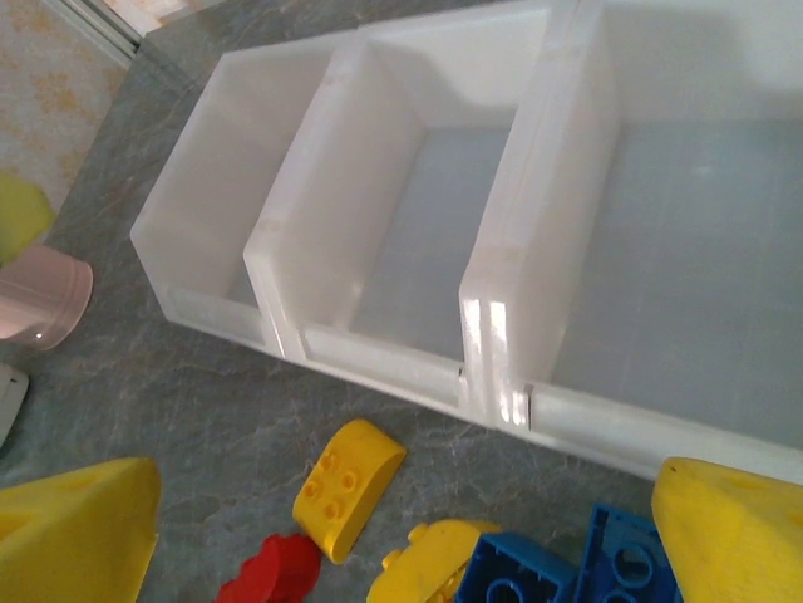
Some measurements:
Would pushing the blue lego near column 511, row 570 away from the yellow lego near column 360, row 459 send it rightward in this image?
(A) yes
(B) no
A
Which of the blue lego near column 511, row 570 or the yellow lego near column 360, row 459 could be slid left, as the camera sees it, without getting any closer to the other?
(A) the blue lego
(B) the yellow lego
B
